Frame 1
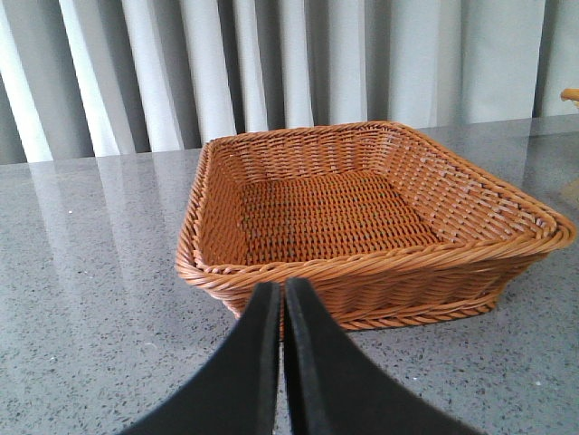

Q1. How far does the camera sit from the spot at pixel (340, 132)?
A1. The distance from the camera to the spot at pixel (340, 132) is 21.5 inches.

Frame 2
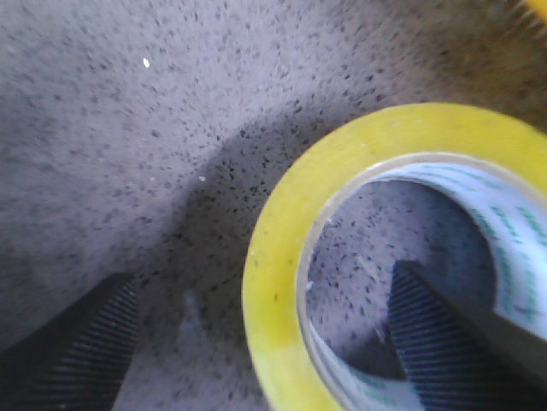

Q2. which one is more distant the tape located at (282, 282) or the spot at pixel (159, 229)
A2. Of the tape located at (282, 282) and the spot at pixel (159, 229), the one sitting further away is the spot at pixel (159, 229).

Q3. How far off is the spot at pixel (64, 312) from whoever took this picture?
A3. The camera depth at the spot at pixel (64, 312) is 3.3 inches.

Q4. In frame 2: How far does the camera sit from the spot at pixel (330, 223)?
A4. The spot at pixel (330, 223) lies at roughly 6.9 inches from the camera.

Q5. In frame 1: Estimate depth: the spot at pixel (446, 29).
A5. From the lens, the spot at pixel (446, 29) is about 27.9 inches away.

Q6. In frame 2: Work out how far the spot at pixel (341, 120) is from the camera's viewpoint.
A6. Along the camera's viewing axis, the spot at pixel (341, 120) is 7.0 inches out.

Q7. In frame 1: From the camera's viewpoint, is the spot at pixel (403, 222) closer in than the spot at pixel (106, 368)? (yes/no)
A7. No.

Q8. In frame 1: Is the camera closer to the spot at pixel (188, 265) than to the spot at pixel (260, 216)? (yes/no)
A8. Yes.

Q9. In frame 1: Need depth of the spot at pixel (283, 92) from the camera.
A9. The distance from the camera to the spot at pixel (283, 92) is 30.1 inches.

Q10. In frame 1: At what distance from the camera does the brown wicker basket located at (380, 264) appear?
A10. The camera is separated from the brown wicker basket located at (380, 264) by 9.4 inches.

